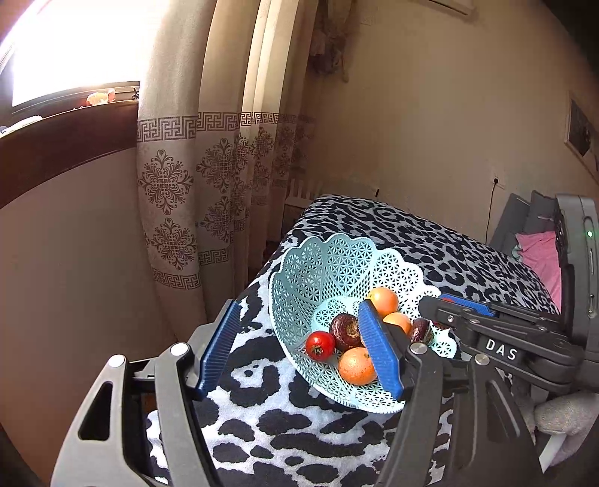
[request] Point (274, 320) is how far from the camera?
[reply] Its depth is about 0.178 metres.
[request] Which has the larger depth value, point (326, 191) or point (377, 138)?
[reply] Point (326, 191) is further away.
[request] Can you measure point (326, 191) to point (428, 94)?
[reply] Estimated: 1.093 metres.
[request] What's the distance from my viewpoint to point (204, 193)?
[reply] About 0.561 metres from the camera.
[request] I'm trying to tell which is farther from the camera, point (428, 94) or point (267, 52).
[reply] Point (428, 94) is more distant.
